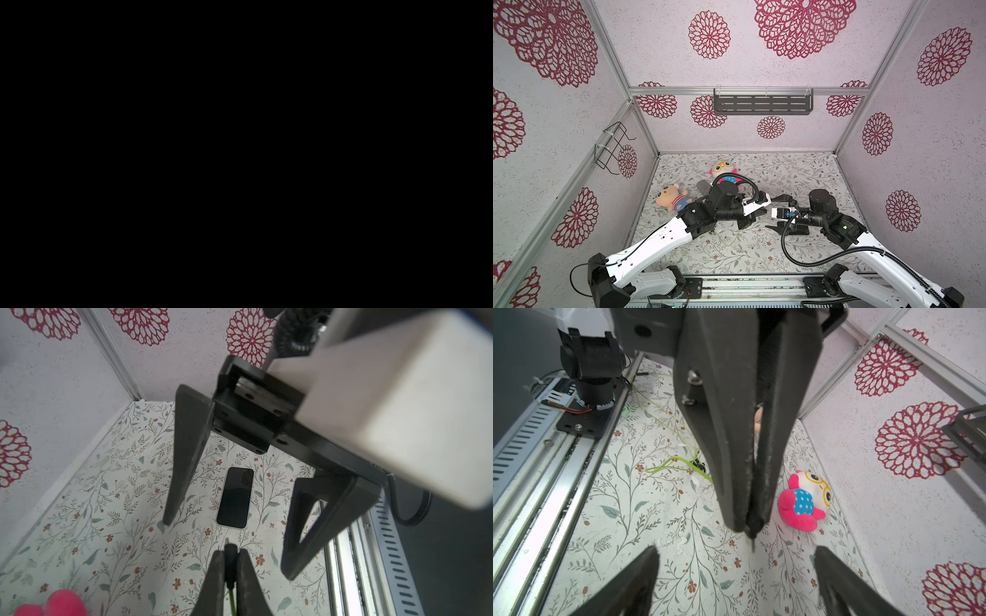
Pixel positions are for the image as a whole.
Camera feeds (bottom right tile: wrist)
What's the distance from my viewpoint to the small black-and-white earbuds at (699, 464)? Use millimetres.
About 426 millimetres
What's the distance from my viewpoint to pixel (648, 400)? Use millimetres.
About 475 millimetres
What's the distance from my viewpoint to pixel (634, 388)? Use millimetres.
About 475 millimetres
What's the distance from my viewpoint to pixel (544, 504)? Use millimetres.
About 266 millimetres
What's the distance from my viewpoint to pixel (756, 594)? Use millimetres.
About 337 millimetres
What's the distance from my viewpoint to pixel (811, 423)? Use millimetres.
About 863 millimetres
